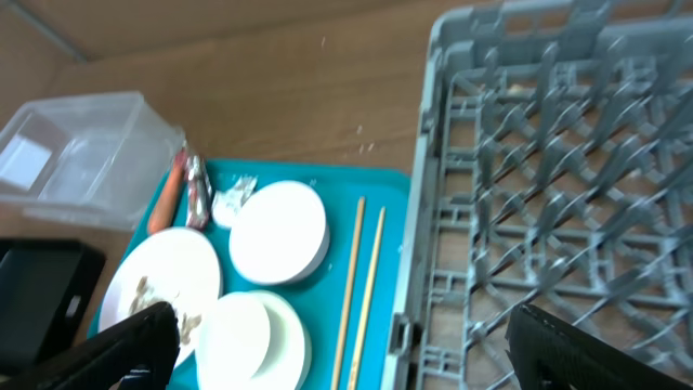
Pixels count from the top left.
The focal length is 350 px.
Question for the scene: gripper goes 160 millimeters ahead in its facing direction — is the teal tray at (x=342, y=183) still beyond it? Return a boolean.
True
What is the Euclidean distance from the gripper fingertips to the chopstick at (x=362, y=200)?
335 millimeters.
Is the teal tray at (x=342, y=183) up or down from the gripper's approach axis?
Down.
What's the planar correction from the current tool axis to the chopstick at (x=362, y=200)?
21 millimeters to the right; 114 millimeters down.
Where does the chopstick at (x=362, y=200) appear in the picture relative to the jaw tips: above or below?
Above.
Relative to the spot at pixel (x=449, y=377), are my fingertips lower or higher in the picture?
Higher.
